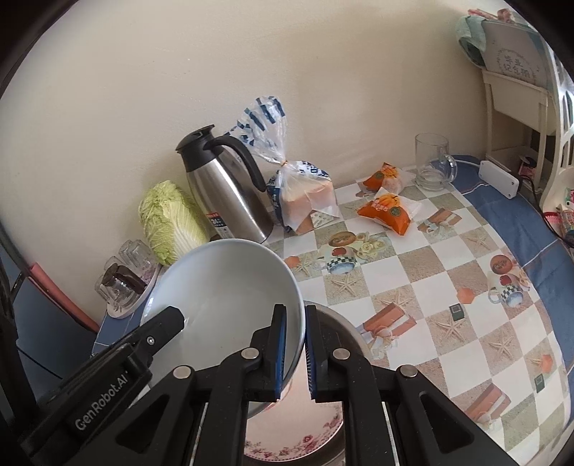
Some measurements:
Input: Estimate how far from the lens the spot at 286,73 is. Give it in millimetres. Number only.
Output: 351
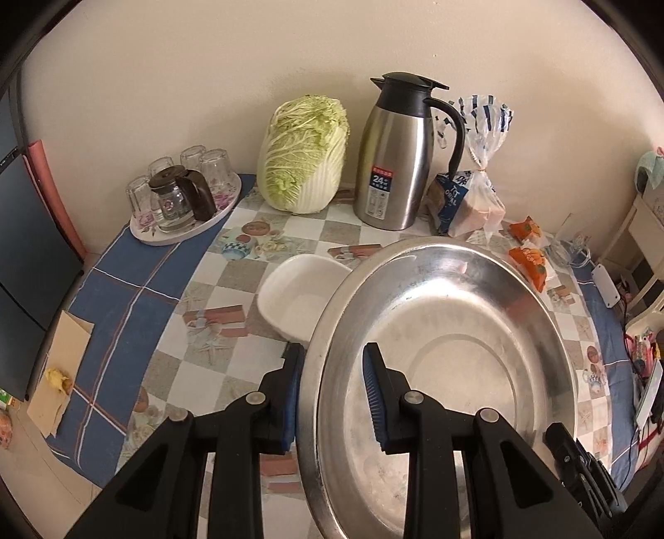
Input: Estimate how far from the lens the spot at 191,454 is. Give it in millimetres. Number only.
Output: 56
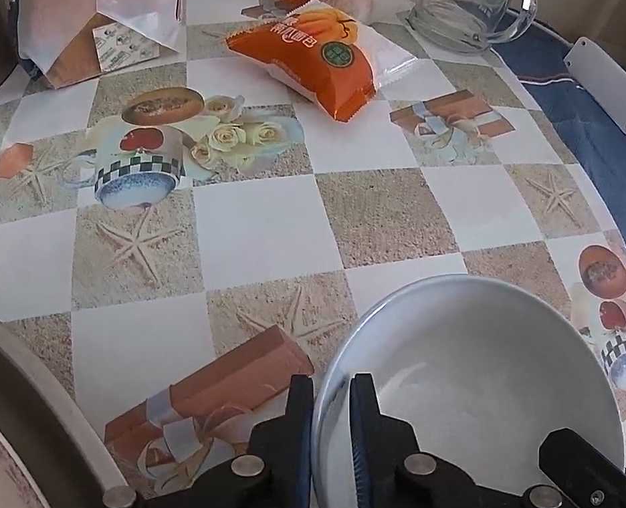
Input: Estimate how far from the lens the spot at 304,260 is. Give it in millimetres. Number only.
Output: 197
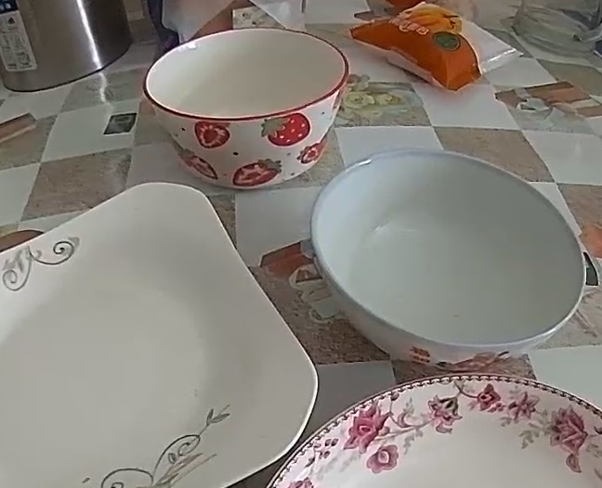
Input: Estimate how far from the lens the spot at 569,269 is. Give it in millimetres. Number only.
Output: 224
